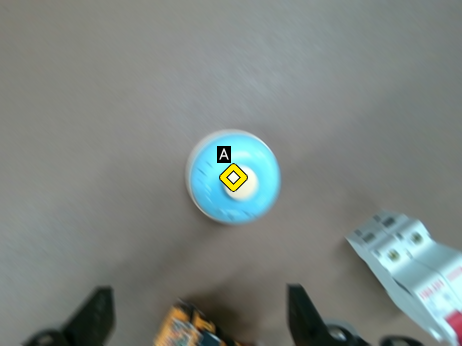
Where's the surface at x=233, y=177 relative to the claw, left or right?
right
